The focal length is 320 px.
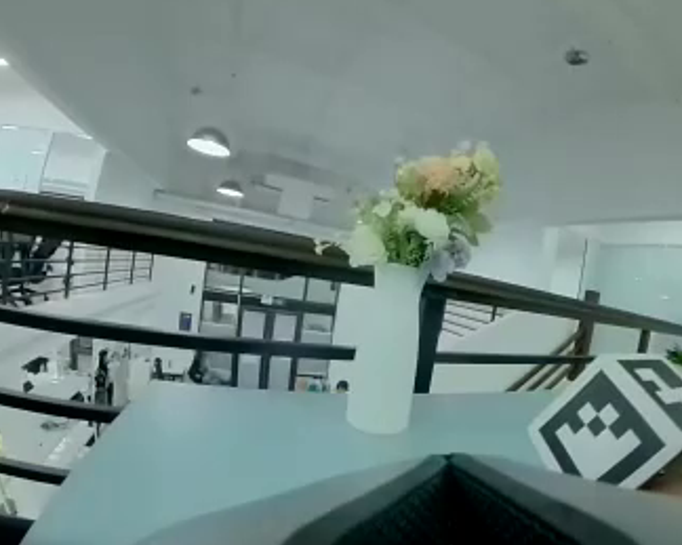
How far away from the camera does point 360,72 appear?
3.587m

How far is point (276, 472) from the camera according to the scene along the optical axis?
30.0cm

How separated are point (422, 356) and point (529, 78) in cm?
357.7

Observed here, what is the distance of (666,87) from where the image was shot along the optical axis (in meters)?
1.902

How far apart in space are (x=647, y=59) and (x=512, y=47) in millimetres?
1351

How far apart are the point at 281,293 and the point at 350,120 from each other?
163.33 inches

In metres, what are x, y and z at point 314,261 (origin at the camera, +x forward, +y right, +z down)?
(0.681, -0.055, -0.022)

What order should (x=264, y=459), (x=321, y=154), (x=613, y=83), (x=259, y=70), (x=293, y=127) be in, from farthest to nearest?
(x=321, y=154)
(x=293, y=127)
(x=259, y=70)
(x=613, y=83)
(x=264, y=459)

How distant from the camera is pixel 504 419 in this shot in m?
0.472

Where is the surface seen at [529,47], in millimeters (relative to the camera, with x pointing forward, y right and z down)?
(2416, 1664, -2304)

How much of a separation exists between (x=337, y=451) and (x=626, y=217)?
378.7cm

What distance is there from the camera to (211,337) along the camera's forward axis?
65.9 cm

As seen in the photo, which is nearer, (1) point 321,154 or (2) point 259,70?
(2) point 259,70

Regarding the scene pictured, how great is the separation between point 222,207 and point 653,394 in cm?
687.5

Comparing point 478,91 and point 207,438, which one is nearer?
point 207,438

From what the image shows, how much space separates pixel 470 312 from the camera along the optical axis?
4.905 m

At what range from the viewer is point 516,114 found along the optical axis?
341.3cm

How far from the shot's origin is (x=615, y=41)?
1.838 metres

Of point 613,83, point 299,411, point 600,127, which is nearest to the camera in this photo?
point 299,411

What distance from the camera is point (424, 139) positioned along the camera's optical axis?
4564mm

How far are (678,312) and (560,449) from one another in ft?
17.292

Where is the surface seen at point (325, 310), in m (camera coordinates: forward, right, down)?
(7.544, -0.383, 0.877)

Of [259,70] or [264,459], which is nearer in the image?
[264,459]
